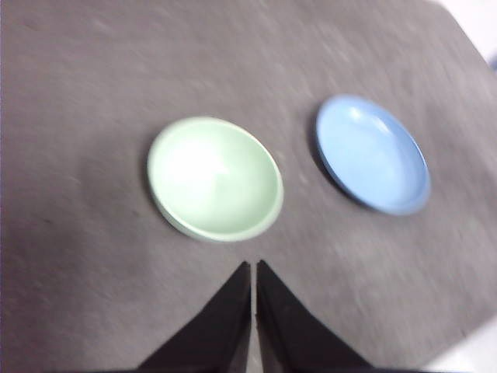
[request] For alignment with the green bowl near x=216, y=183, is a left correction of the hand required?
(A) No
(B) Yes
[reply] B
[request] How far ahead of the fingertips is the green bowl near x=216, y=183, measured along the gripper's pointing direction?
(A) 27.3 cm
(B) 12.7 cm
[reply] A
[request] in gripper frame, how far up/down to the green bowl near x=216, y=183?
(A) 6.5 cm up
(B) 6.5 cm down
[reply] B
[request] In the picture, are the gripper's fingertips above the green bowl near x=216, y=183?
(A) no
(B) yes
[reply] A
